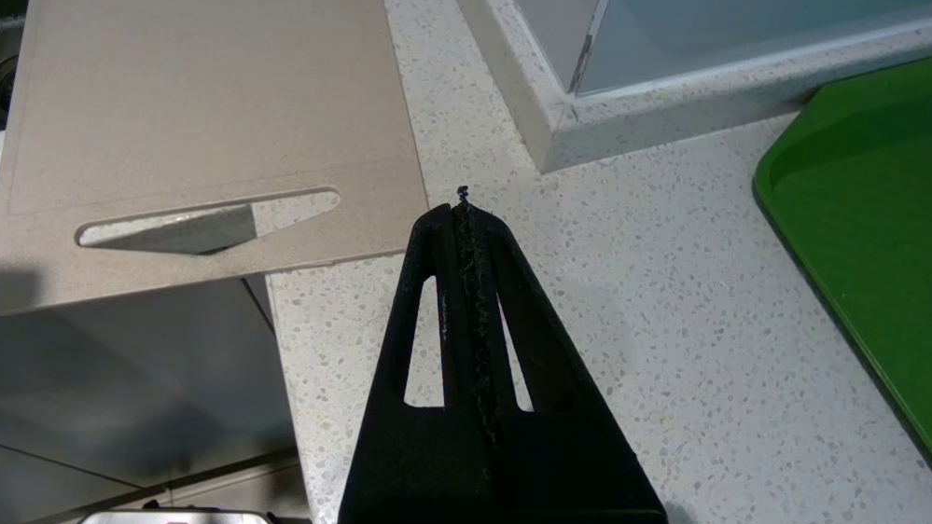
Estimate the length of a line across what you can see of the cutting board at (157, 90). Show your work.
Actual span ≈ 26.7 cm
Opposite edges: (10, 114), (393, 54)
Span in the image = √((393 − 10)² + (114 − 54)²) = 388 px
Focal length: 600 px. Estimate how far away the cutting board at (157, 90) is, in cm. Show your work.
Distance from the camera = focal length × actual span ÷ span in the image = 600 × 26.7 ÷ 388 = 41.3 cm
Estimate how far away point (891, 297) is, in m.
0.309
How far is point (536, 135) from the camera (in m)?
0.355
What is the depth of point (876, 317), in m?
0.303
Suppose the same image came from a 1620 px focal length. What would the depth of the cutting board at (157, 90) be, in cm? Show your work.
Distance from the camera = focal length × actual span ÷ span in the image = 1620 × 26.7 ÷ 388 = 111.5 cm
